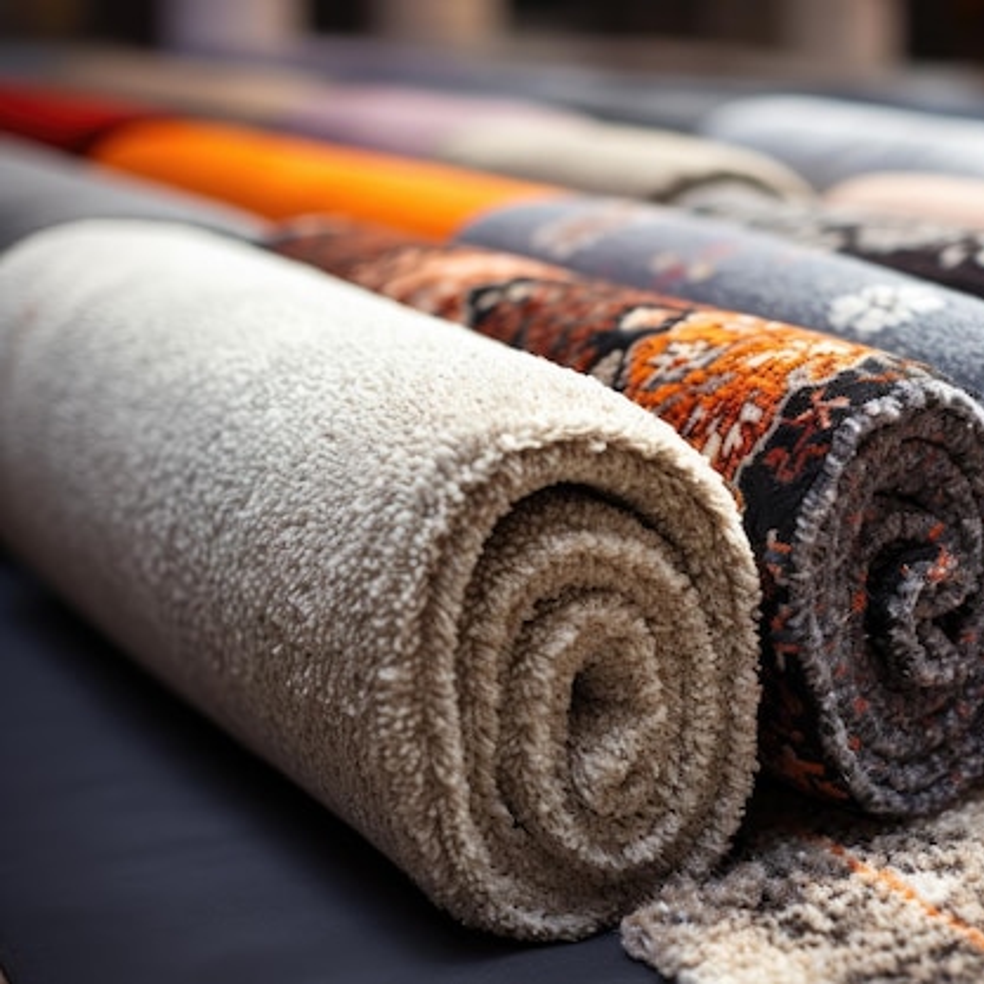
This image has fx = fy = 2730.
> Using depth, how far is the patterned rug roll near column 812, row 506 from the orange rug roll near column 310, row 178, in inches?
approximately 41.8 in
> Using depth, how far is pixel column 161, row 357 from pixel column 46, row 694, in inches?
approximately 9.6 in
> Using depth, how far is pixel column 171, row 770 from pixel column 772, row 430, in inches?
approximately 17.0 in
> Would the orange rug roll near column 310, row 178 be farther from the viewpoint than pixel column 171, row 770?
yes
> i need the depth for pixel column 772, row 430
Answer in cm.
approximately 146.0 cm
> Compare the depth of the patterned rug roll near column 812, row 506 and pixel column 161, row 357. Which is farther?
pixel column 161, row 357
